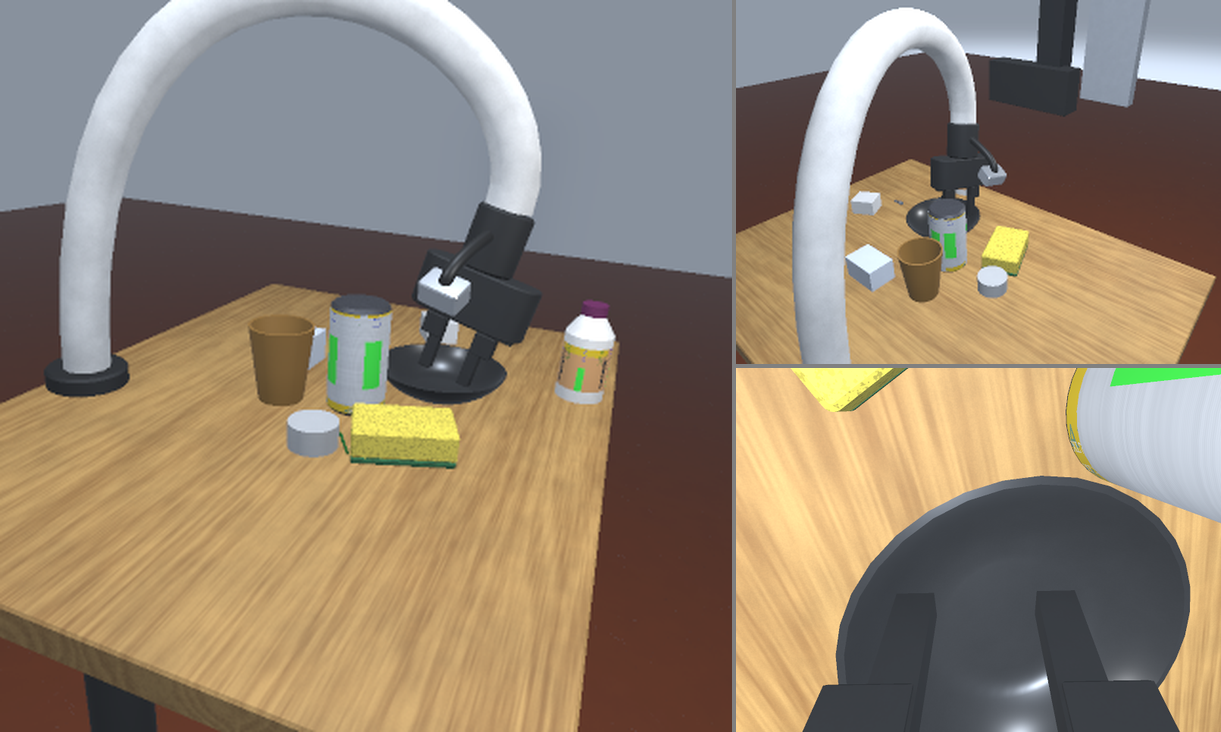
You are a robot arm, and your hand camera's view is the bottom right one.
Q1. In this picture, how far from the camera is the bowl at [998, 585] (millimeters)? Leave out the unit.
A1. 161

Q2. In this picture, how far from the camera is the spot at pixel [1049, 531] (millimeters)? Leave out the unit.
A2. 151

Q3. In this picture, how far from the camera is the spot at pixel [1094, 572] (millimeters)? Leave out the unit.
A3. 165

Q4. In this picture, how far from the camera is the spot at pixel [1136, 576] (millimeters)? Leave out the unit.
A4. 157

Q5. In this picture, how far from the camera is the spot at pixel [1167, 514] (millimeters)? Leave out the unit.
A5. 169

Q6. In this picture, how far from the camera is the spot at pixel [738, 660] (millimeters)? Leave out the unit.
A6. 155

